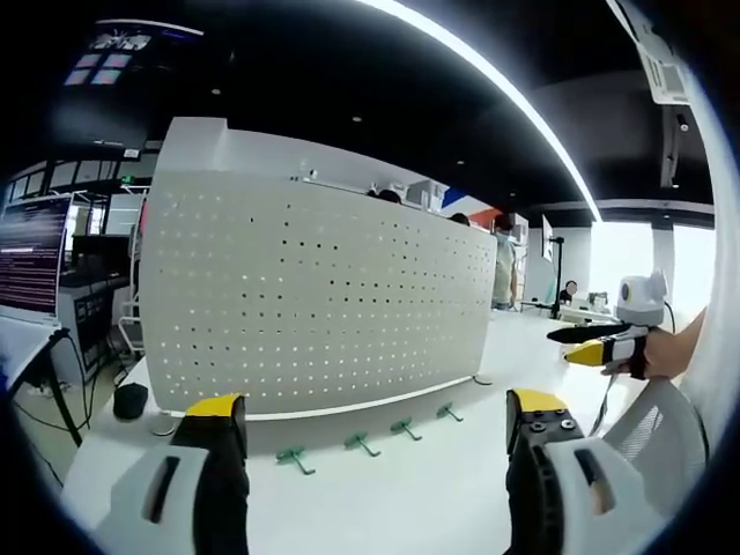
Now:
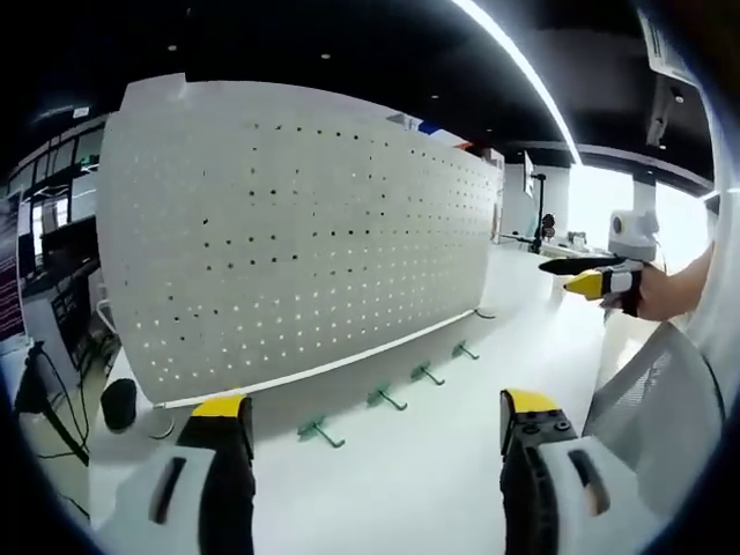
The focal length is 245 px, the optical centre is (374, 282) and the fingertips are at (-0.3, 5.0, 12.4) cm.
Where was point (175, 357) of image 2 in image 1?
[187, 377]
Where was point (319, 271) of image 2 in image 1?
[328, 328]
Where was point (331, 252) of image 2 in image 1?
[342, 314]
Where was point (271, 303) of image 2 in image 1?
[277, 348]
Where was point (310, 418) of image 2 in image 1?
[290, 447]
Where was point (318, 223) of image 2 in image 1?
[334, 290]
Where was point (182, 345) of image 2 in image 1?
[195, 368]
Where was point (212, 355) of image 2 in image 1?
[218, 382]
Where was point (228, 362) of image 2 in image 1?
[230, 390]
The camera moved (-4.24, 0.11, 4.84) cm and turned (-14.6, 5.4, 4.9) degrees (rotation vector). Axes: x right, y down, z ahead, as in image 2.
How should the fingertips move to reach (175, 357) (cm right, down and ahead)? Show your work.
Match in image 1: (187, 377)
Lens distortion: too large to triangulate
Depth ≈ 21.2 cm
Right of the camera ≈ -24.0 cm
Down from the camera ≈ 9.1 cm
Offset = (right, down, depth) - fingertips = (-24.0, 9.1, 21.2) - (-0.3, 5.0, 12.4) = (-23.7, 4.1, 8.8) cm
Is that point where the fingertips would close? no
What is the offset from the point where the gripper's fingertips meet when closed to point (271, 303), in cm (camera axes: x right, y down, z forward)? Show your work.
Match in image 1: (277, 348)
Lens distortion: too large to triangulate
Depth ≈ 27.7 cm
Right of the camera ≈ -12.4 cm
Down from the camera ≈ 2.6 cm
Offset = (right, down, depth) - fingertips = (-12.4, 2.6, 27.7) - (-0.3, 5.0, 12.4) = (-12.1, -2.4, 15.3) cm
Is that point where the fingertips would close? no
